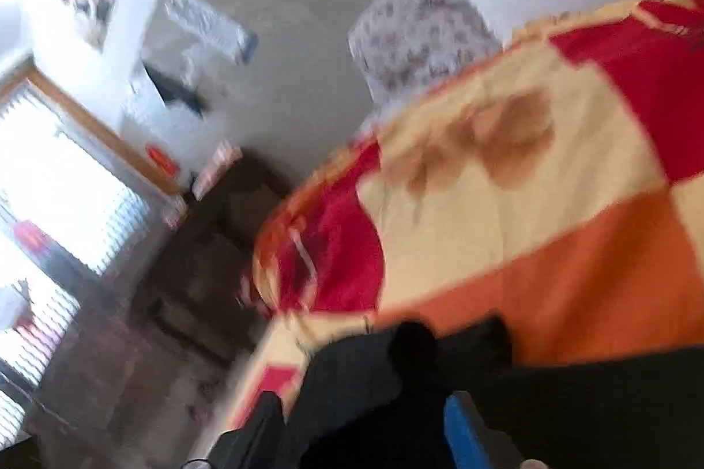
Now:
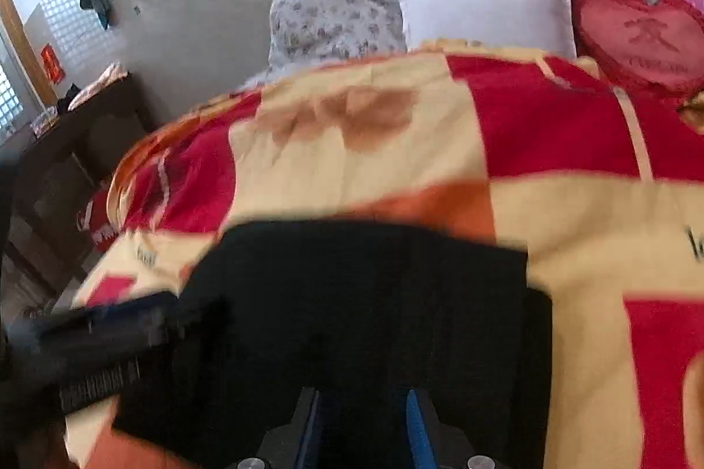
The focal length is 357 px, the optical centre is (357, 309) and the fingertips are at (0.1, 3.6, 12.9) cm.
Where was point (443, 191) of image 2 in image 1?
[623, 214]
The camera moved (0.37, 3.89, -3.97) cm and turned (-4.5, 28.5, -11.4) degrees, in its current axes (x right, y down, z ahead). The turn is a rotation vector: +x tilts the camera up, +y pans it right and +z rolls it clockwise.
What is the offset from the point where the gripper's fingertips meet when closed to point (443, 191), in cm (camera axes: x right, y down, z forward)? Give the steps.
Same point in image 1: (623, 214)
Lens distortion: too large to triangulate
Depth by eye: about 23.1 cm
Right of the camera: about 5.9 cm
Down from the camera: about -8.1 cm
Offset = (right, down, depth) - fingertips = (5.9, -8.1, 23.1) - (0.1, 3.6, 12.9) = (5.8, -11.7, 10.2) cm
Between the fingers? no
